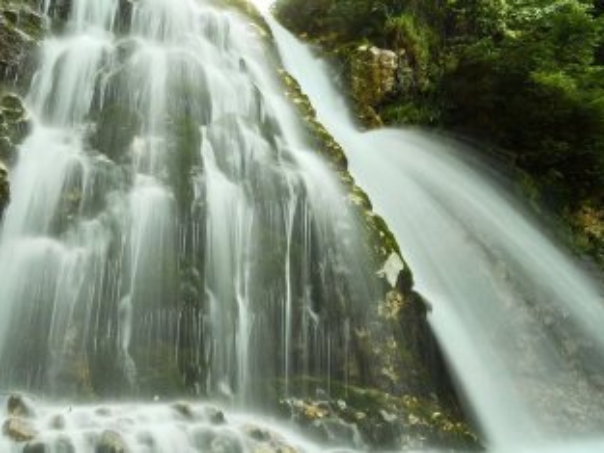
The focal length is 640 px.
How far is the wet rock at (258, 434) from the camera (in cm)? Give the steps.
Endpoints: (243, 427), (271, 438)
True size: about 24.3 cm
Size in the image = sqrt((271 - 243)^2 + (438 - 427)^2) = 30 px
Distance = focal length * true size / size in the image = 640 * 24.3 / 30 = 518.4 cm
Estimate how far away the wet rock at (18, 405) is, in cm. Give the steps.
Endpoints: (6, 409), (31, 409)
True size: about 19.2 cm
Size in the image = 31 - 6 = 25 px
Distance = focal length * true size / size in the image = 640 * 19.2 / 25 = 491.5 cm
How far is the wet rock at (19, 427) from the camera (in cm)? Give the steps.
Endpoints: (2, 430), (36, 430)
True size: about 24.0 cm
Size in the image = 36 - 2 = 34 px
Distance = focal length * true size / size in the image = 640 * 24.0 / 34 = 451.8 cm
